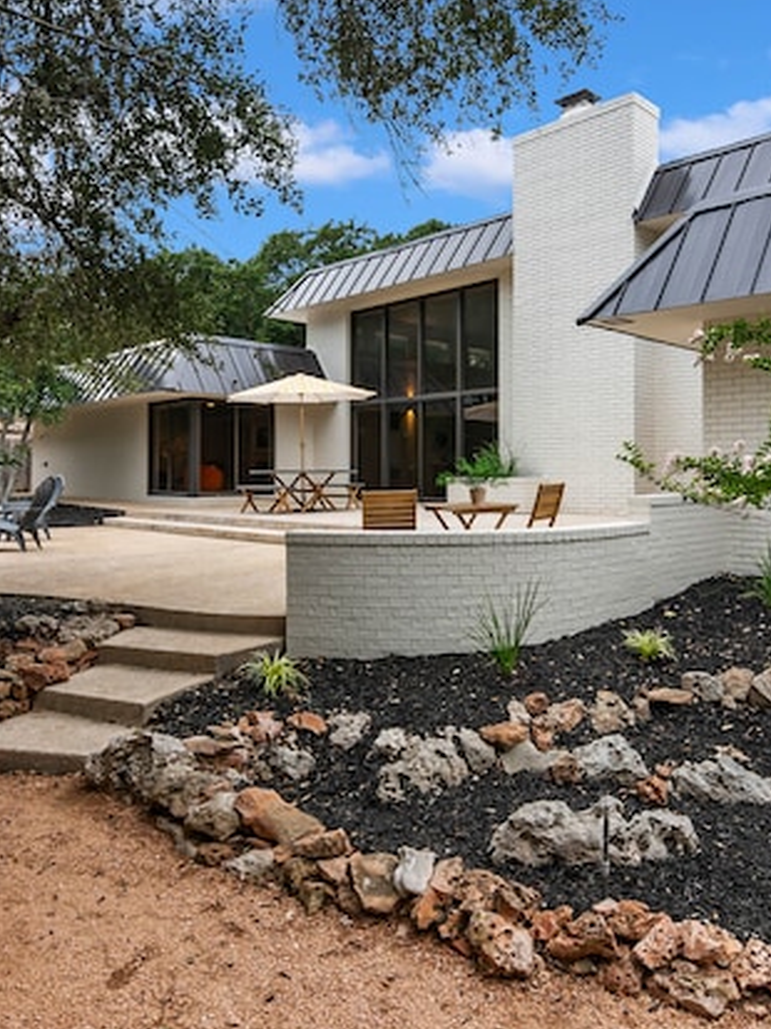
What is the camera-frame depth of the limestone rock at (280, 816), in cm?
335.4
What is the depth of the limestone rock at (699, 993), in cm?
245.5
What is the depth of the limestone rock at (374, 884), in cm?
298.4
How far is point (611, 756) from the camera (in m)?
3.764
